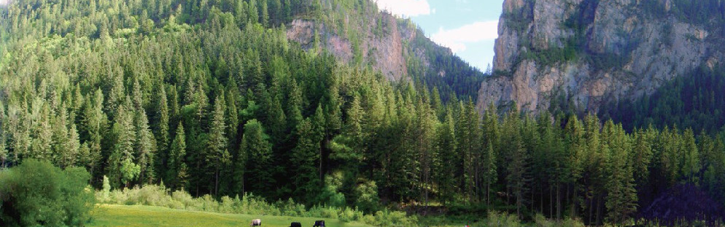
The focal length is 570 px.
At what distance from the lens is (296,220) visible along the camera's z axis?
229ft

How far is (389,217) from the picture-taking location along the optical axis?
79626 millimetres

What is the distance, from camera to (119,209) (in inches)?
2559

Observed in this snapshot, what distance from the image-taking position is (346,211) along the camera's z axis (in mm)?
78037

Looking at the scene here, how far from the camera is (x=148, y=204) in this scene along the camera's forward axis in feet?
255

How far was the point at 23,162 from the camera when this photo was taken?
1585 inches

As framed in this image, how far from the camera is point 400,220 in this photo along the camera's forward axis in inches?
3183

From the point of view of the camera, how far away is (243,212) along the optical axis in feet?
260
